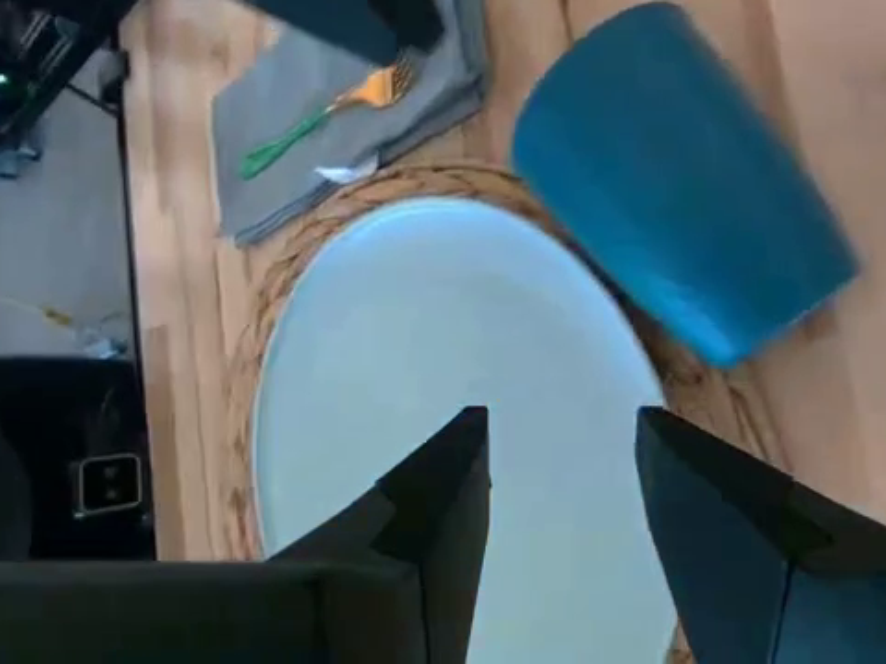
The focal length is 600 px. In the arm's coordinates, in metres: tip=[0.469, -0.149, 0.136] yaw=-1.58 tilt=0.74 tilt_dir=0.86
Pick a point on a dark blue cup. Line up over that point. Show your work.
Dark blue cup: at (652, 157)
Going straight down, the gripper lands at: (750, 412)
Error right in the picture ≈ -0.009 m
Error up in the picture ≈ 0.076 m
Picture right, in the arm's axes = (cos(yaw), sin(yaw)) = (cos(-1.58), sin(-1.58)) = (-0.009, -1.000)
Picture up, in the arm's axes = (-sin(yaw), cos(yaw)) = (1.000, -0.009)
Move = error right × picture right + error up × picture up = -0.009 × (-0.009, -1.000) + 0.076 × (1.000, -0.009) = (0.076, 0.008) m
New position = tip + move = (0.469, -0.149) + (0.076, 0.008) = (0.545, -0.141) m
Distance to move = √(0.076² + 0.008²) = 0.076 m
Lined up before the move (within 0.02 m)? 0.076 ≥ 0.02, so no
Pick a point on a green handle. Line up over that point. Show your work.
Green handle: at (259, 159)
Going straight down, the gripper lands at: (750, 412)
Error right in the picture ≈ -0.307 m
Error up in the picture ≈ 0.161 m
Picture right, in the arm's axes = (cos(yaw), sin(yaw)) = (cos(-1.58), sin(-1.58)) = (-0.009, -1.000)
Picture up, in the arm's axes = (-sin(yaw), cos(yaw)) = (1.000, -0.009)
Move = error right × picture right + error up × picture up = -0.307 × (-0.009, -1.000) + 0.161 × (1.000, -0.009) = (0.164, 0.306) m
New position = tip + move = (0.469, -0.149) + (0.164, 0.306) = (0.633, 0.157) m
Distance to move = √(0.164² + 0.306²) = 0.347 m
Lined up before the move (within 0.02 m)? 0.347 ≥ 0.02, so no
